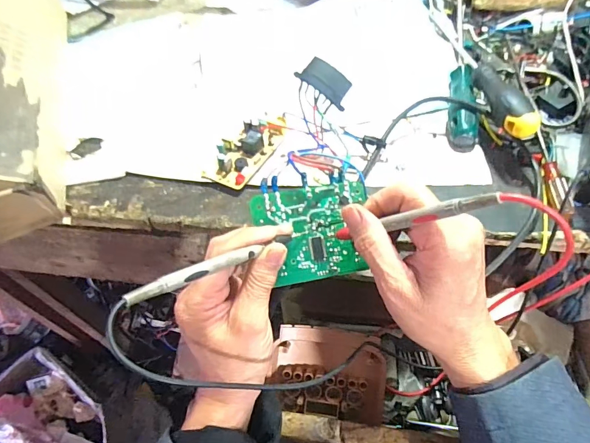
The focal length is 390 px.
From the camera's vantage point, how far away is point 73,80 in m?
0.470

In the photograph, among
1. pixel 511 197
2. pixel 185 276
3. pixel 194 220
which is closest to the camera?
pixel 511 197

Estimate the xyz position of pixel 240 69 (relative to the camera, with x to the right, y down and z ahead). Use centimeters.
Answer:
(-6.8, -19.0, 48.9)

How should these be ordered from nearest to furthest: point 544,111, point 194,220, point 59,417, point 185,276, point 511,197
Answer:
point 511,197 → point 185,276 → point 194,220 → point 544,111 → point 59,417

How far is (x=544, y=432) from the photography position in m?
0.236

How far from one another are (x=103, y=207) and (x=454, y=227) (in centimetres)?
31.6

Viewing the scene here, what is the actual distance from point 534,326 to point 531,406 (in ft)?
0.659

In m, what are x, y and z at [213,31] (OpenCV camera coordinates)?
(-0.111, -0.261, 0.542)

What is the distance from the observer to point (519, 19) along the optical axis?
463mm

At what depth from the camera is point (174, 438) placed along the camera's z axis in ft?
0.930

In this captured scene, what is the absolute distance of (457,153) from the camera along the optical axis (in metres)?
0.386

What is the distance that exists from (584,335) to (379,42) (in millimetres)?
403

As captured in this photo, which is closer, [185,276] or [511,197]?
[511,197]

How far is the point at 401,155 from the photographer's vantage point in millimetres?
385

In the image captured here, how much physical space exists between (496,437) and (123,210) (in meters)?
0.354

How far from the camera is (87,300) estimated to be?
0.843 m

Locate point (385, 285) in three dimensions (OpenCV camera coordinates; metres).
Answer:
(0.060, 0.042, 0.251)

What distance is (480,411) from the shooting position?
0.250 meters

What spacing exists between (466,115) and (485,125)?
0.031 metres

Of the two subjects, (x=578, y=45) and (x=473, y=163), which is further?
(x=578, y=45)

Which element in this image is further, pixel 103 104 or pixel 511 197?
pixel 103 104

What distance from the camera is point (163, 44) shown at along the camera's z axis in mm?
532

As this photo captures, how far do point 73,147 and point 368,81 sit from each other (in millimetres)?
340
